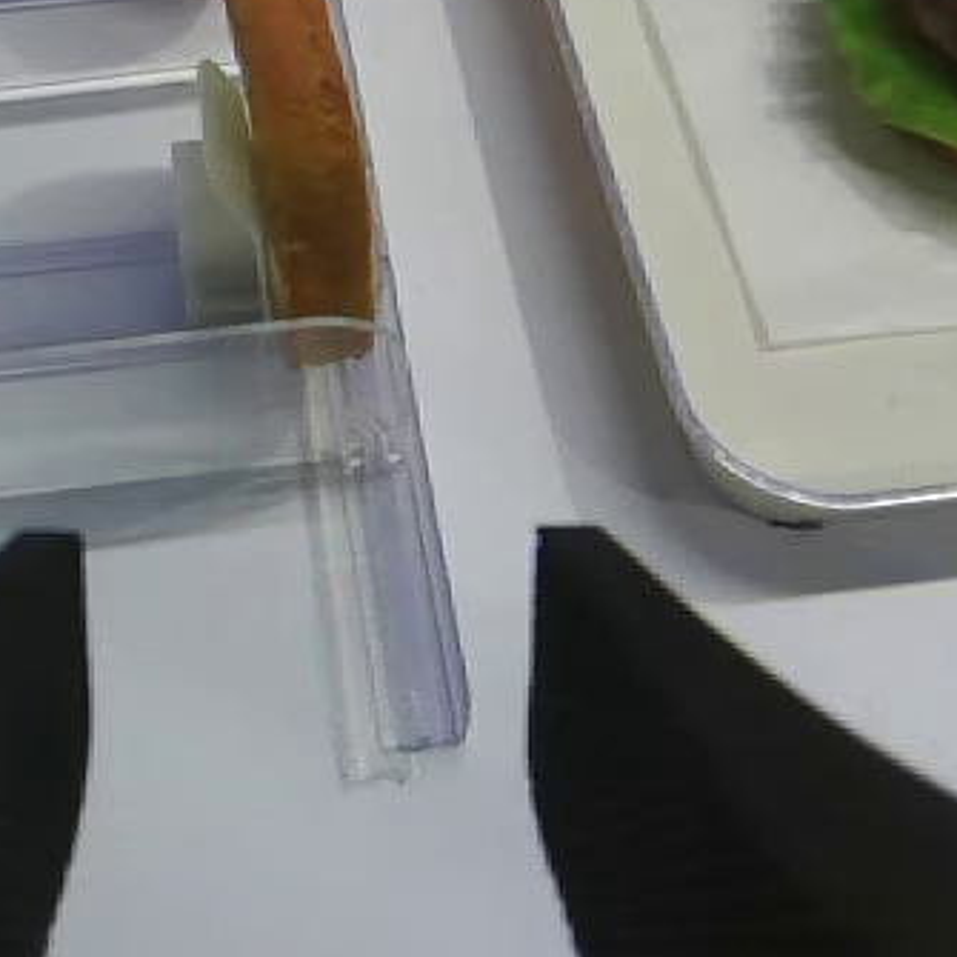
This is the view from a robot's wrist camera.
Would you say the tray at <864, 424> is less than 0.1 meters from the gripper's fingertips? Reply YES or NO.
NO
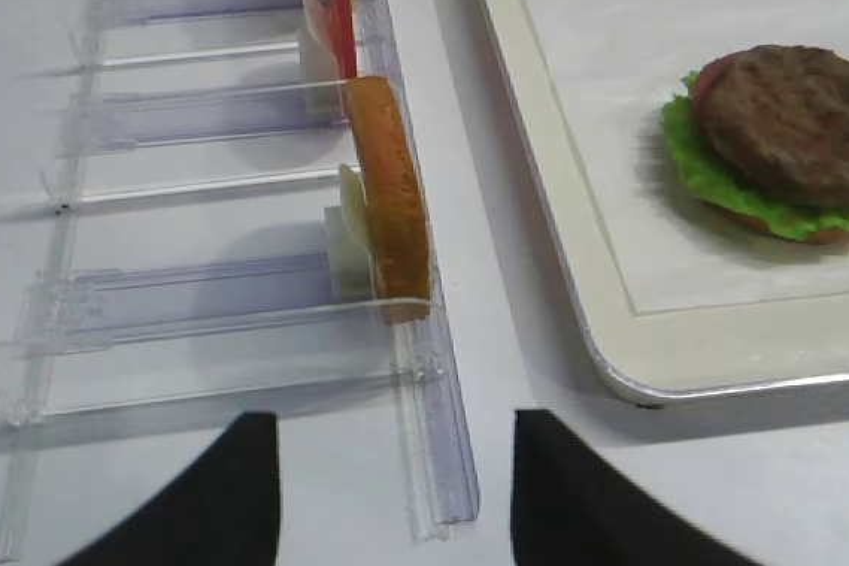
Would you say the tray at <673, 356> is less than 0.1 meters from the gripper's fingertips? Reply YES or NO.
NO
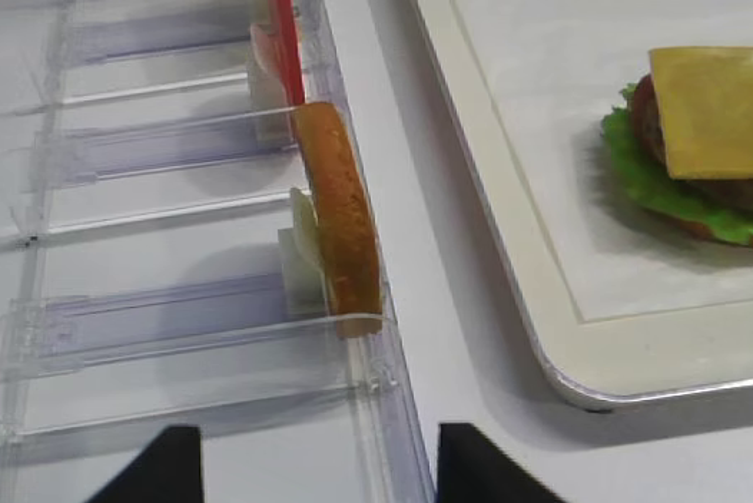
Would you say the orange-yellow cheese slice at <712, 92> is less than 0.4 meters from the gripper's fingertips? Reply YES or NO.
YES
